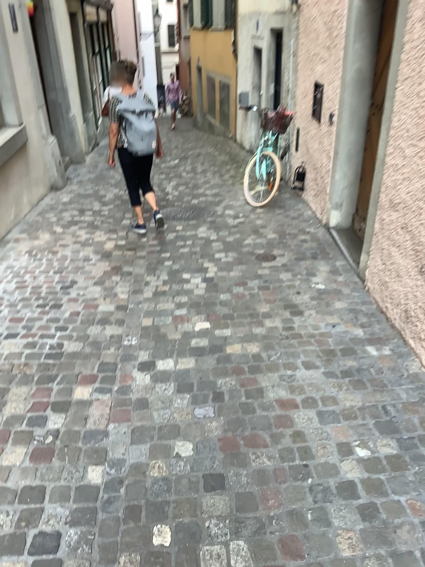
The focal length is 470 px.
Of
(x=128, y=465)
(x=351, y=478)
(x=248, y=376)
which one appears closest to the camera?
(x=351, y=478)

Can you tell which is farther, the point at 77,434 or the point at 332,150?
the point at 332,150

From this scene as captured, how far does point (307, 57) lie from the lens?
4336mm

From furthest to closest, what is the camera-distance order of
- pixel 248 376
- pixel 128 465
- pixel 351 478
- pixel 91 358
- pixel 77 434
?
1. pixel 91 358
2. pixel 248 376
3. pixel 77 434
4. pixel 128 465
5. pixel 351 478

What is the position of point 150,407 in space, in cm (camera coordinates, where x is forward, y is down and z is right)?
(238, 66, -31)

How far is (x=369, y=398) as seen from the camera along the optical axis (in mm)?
2318

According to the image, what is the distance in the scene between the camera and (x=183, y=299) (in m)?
3.60

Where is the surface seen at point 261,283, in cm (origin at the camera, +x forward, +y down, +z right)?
(381, 5, 40)

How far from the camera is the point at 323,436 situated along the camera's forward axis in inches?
82.4

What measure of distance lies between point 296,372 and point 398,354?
1.99 ft

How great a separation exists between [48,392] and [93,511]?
854 mm

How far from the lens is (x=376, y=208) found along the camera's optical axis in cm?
287

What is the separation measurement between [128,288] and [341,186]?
2045 mm

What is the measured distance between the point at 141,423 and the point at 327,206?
2854 millimetres

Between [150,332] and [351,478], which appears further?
[150,332]

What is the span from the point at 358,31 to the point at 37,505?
374 centimetres

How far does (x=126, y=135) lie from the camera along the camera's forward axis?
14.6 feet

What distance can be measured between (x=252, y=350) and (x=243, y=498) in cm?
113

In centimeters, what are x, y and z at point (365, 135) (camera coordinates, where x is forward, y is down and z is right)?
(394, -119, 129)

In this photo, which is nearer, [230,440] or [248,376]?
[230,440]

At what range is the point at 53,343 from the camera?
2979 mm

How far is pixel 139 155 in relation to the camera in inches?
182

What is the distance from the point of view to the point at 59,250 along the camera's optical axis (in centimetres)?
472
